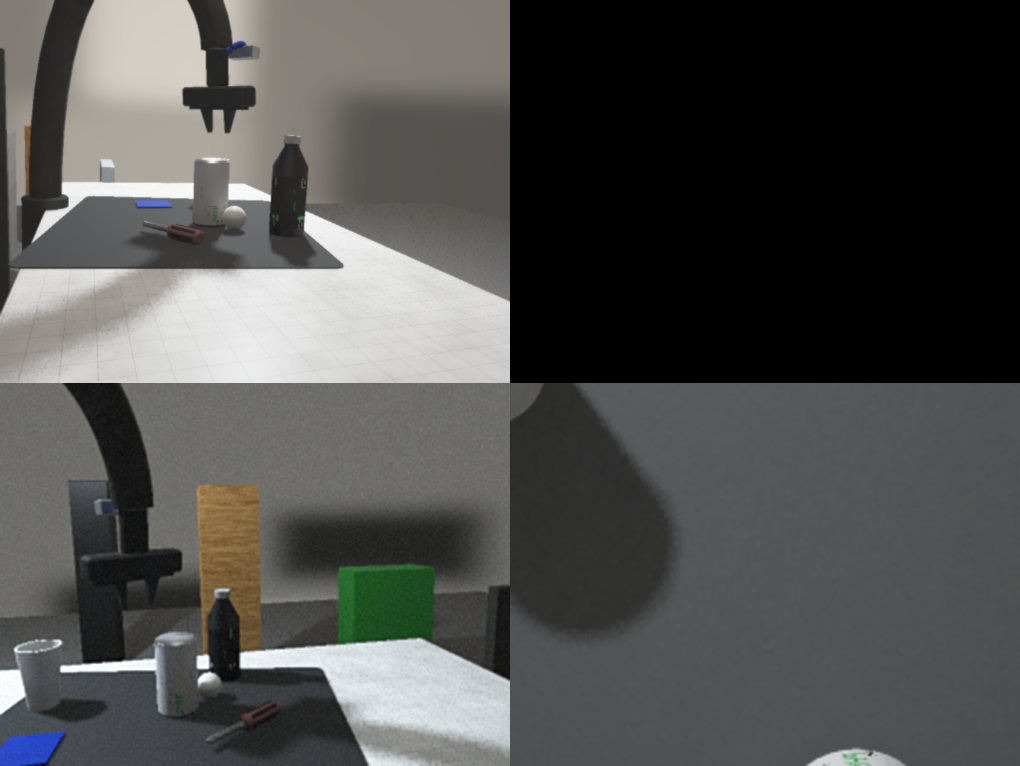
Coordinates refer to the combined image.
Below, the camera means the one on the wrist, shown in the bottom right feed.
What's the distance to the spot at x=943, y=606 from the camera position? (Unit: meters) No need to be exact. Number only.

0.32

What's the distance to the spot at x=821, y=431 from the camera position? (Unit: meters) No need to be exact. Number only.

0.31

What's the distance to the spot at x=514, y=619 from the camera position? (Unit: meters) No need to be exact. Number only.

0.32

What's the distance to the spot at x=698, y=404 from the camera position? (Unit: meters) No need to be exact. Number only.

0.31

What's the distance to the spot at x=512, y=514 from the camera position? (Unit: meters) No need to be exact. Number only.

0.32

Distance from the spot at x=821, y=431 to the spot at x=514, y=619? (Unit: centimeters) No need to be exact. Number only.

14

